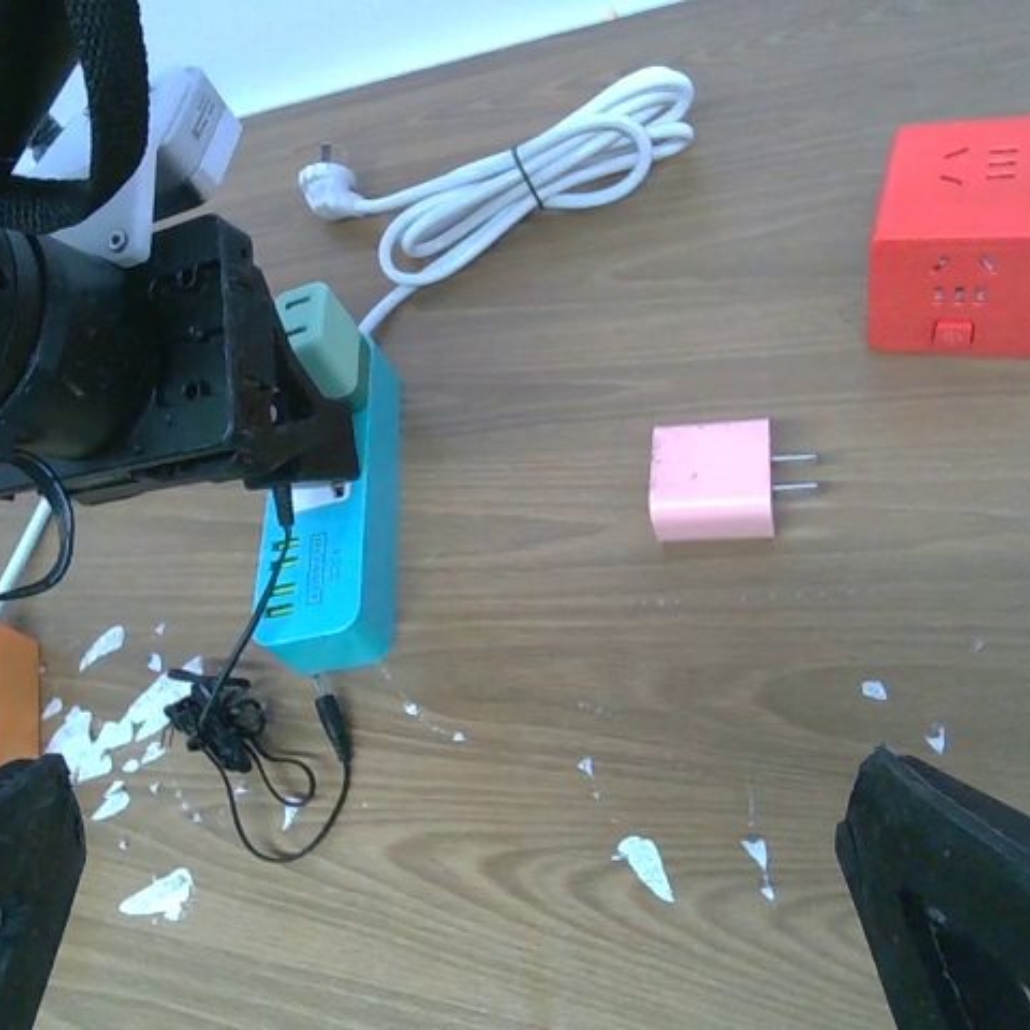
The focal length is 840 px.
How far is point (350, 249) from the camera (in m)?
0.49
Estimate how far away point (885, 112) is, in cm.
39.5
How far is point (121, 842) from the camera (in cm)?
34.0
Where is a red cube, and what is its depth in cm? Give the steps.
Location: (973, 226)
Edges: (971, 356), (981, 120)
Size in the image = sqrt((981 - 971)^2 + (356 - 120)^2) = 236 px
Actual size ≈ 8.2 cm
Distance from the camera = focal length * actual size / size in the image = 840 * 8.2 / 236 = 29.2 cm
